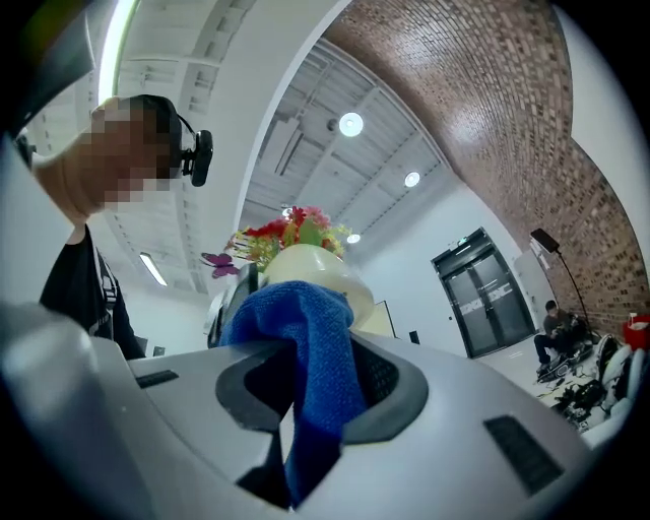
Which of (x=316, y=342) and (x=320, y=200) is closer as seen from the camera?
(x=316, y=342)

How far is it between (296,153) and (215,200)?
3.583 meters

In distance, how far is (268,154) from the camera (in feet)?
11.889

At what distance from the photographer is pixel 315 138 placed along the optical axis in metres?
3.586

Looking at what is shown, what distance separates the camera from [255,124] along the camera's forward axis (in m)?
0.804

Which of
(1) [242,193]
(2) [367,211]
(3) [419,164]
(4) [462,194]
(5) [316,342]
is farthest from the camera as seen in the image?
(2) [367,211]

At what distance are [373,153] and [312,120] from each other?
2.075m

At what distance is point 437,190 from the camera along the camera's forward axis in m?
4.531

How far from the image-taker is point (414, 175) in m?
3.863

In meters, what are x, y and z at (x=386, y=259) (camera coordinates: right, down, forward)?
(2.427, 0.129, 5.842)

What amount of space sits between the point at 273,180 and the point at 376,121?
11.439 ft

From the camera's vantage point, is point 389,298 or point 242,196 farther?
point 389,298

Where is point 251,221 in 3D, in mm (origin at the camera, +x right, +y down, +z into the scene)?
(-2684, -1249, 5198)

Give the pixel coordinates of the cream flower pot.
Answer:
[313, 267]

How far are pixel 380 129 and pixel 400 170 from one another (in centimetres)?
161.4

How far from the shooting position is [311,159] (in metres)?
4.102

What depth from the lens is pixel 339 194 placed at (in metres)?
5.273

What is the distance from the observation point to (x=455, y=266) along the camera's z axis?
377.7 cm
